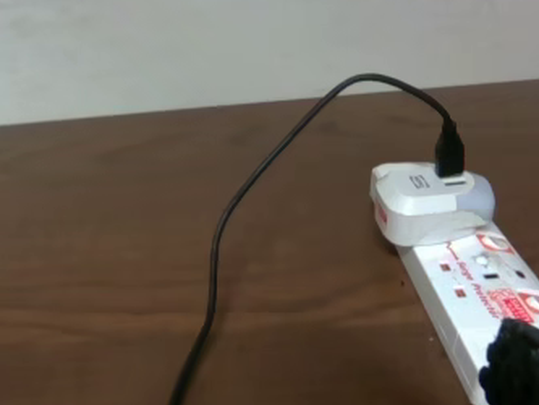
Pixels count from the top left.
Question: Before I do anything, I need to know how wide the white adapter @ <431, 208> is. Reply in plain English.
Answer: The real width of the white adapter @ <431, 208> is roughly 5.1 cm.

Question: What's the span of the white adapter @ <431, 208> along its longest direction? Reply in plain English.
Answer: The true length of the white adapter @ <431, 208>, not its pixel size, is 7.2 cm.

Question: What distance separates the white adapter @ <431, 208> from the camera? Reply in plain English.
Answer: Seen from the camera, the white adapter @ <431, 208> lies at a depth of 32.4 cm.

